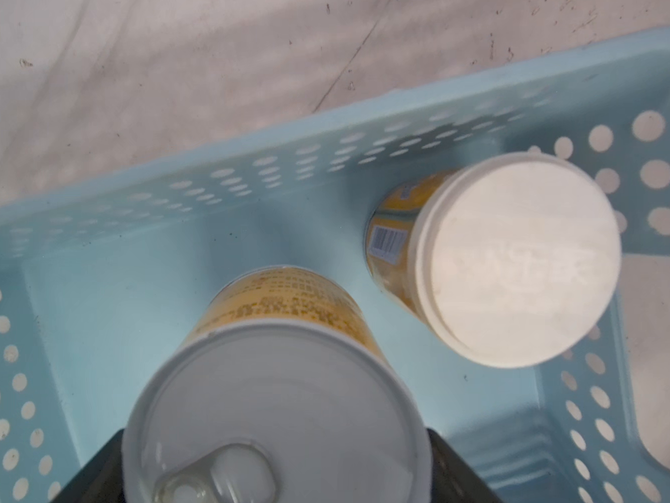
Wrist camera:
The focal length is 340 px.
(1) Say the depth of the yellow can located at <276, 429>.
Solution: 3.1 inches
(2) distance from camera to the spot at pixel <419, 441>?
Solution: 3.3 inches
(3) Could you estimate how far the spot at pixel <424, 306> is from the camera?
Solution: 4.6 inches
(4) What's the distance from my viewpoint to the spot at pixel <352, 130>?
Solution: 4.2 inches
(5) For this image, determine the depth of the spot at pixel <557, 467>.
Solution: 8.0 inches
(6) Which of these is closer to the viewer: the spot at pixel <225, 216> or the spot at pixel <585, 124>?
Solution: the spot at pixel <585, 124>
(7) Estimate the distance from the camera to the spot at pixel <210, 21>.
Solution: 6.6 inches
